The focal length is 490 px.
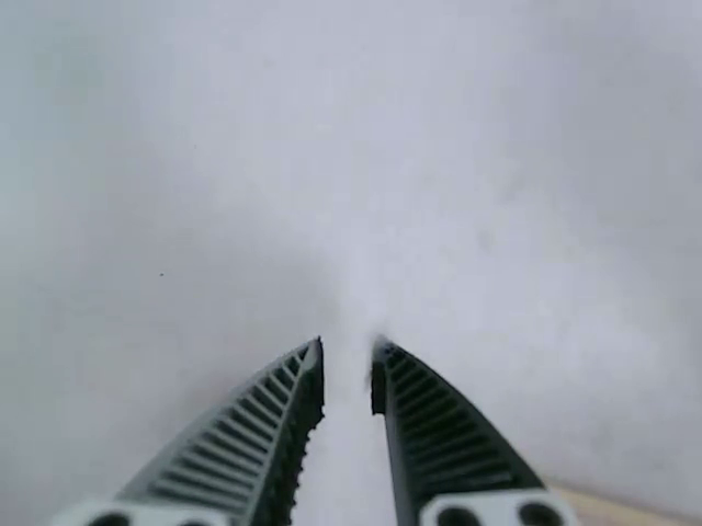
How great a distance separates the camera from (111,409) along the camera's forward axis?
15.1 cm

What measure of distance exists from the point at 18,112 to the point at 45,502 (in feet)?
0.408

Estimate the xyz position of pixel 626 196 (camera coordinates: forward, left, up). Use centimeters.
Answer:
(16.0, -8.9, 2.2)

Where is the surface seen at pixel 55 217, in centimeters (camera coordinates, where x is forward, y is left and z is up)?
(16.0, 9.5, 1.5)

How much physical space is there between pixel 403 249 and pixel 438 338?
3.0 centimetres

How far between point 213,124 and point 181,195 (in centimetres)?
2.6

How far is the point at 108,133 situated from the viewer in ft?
0.537

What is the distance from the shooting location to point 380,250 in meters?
0.158

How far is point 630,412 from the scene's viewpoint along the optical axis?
0.150m

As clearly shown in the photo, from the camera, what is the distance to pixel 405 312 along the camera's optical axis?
0.155 meters

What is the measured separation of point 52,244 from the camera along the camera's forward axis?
0.158 m

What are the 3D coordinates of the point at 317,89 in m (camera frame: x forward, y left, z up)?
(0.165, 0.011, 0.058)

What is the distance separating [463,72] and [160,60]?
0.102 meters

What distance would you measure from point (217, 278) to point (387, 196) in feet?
0.198

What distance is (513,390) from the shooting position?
0.152m

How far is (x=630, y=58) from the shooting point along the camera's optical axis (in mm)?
167

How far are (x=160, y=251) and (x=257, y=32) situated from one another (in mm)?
80

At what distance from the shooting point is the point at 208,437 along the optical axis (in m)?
0.094
